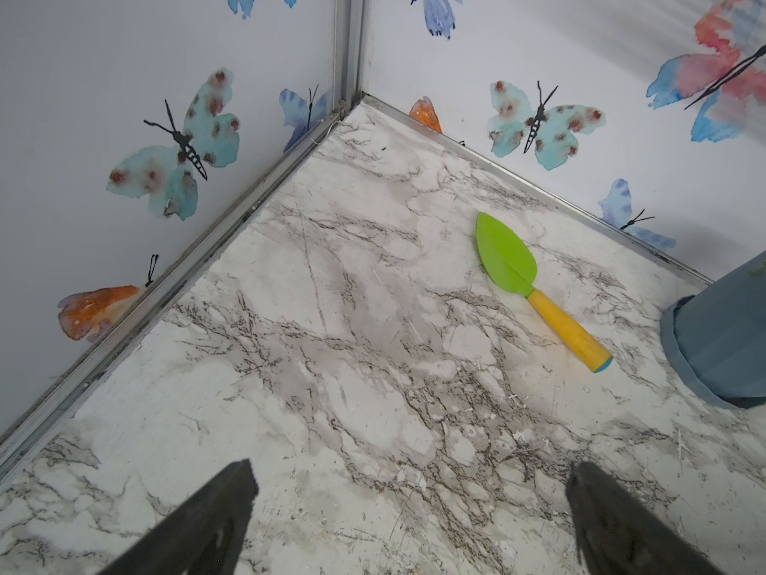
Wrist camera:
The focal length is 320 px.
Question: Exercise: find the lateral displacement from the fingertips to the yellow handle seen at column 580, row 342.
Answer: right 19 centimeters

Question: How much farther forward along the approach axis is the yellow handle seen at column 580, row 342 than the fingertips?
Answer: ~22 centimeters

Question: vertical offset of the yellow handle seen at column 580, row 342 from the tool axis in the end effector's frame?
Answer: down 11 centimeters

